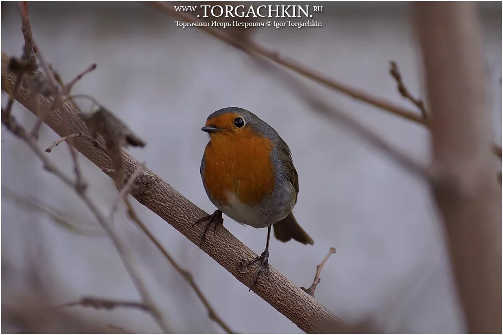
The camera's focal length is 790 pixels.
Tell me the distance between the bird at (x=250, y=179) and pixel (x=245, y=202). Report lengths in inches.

approximately 0.5 inches

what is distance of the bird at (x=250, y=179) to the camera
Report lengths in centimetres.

approximately 44.6 centimetres

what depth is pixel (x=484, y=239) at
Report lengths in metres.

approximately 0.231 metres

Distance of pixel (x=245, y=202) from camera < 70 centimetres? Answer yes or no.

yes

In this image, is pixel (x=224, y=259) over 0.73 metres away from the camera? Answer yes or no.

no

